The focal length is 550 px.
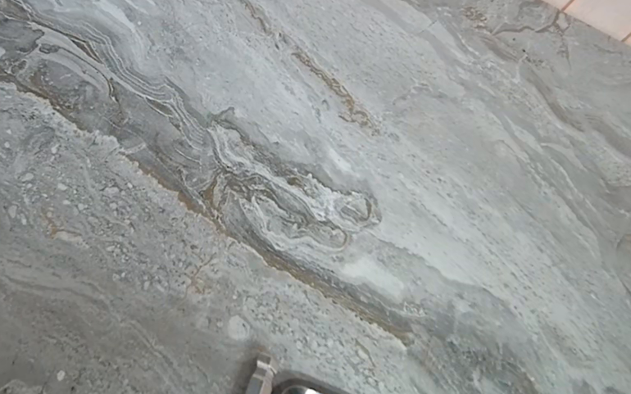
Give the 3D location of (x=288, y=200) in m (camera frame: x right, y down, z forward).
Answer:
(-0.017, 0.001, 0.300)

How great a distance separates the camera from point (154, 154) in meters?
0.274

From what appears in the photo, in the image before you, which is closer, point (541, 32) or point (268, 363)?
point (268, 363)

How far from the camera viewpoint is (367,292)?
29.7cm

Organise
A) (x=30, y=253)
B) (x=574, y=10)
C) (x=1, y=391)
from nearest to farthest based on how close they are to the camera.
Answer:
1. (x=1, y=391)
2. (x=30, y=253)
3. (x=574, y=10)

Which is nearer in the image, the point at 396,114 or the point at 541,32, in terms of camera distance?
the point at 396,114

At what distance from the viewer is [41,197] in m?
0.237

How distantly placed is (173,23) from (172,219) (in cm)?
12.4

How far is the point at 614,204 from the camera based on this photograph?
16.79 inches

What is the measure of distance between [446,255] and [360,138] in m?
0.079

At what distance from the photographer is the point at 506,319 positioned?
0.331 metres

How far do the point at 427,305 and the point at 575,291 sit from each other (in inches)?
4.33

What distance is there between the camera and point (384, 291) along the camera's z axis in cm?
30.3

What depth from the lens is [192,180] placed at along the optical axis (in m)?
0.278

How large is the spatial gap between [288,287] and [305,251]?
0.074ft

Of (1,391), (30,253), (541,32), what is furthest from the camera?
(541,32)

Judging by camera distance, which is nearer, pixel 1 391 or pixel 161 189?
pixel 1 391

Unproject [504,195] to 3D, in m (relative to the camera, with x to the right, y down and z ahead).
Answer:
(0.116, -0.004, 0.380)

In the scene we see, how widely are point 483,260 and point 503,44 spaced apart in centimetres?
20.1

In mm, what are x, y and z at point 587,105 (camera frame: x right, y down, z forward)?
(211, -72, 476)

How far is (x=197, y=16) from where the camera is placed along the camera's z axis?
0.331 m

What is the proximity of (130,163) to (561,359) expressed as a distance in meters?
0.251

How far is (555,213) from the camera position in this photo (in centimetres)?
39.4
